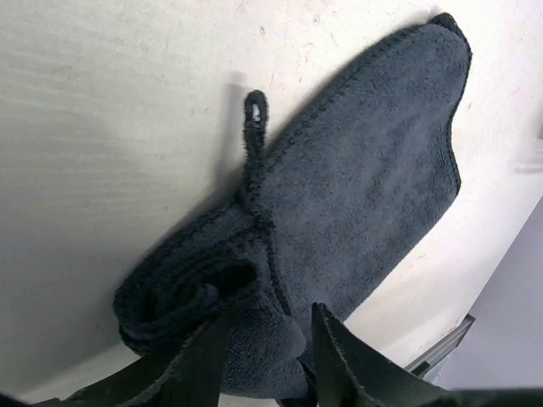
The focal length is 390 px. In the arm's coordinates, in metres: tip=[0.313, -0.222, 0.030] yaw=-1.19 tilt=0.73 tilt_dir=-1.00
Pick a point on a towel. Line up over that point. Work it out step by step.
Towel: pixel (331, 203)
Where the gripper would land: (257, 295)
Offset right in the picture ~ 0.049 m
Offset up in the picture ~ 0.017 m
Picture right, in the arm's axes = (cos(yaw), sin(yaw)) = (cos(-1.19), sin(-1.19)) = (0.372, -0.928)
Picture up, in the arm's axes = (-sin(yaw), cos(yaw)) = (0.928, 0.372)
Move = offset right * picture right + offset up * picture up = 0.049 * (0.372, -0.928) + 0.017 * (0.928, 0.372) = (0.034, -0.039) m
Goal = tip + move = (0.313, -0.222) + (0.034, -0.039) = (0.347, -0.261) m
Distance to move = sqrt(0.034**2 + (-0.039)**2) = 0.052 m
Lined up before moving (within 0.02 m)? 0.052 >= 0.02, so no
